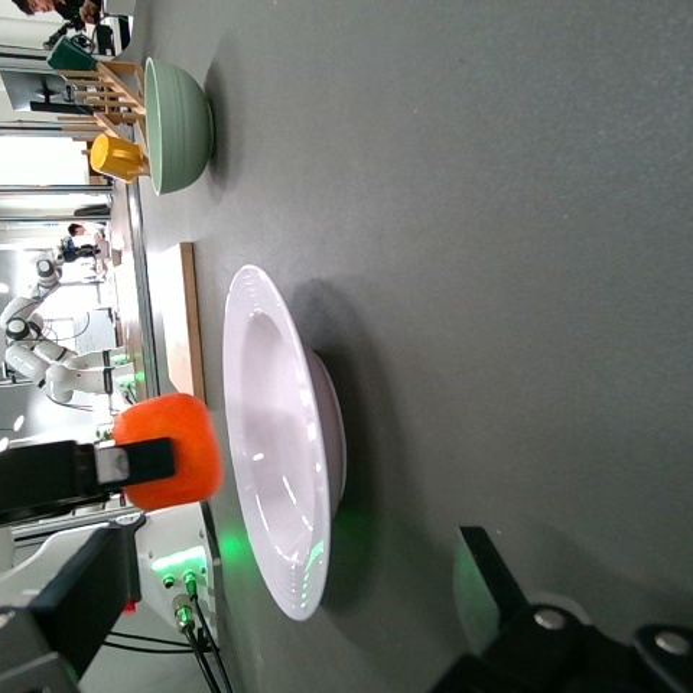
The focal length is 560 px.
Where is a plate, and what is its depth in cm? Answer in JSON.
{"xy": [288, 446], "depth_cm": 38.6}
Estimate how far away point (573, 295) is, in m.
0.157
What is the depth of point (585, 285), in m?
0.153
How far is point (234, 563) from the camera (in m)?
0.685
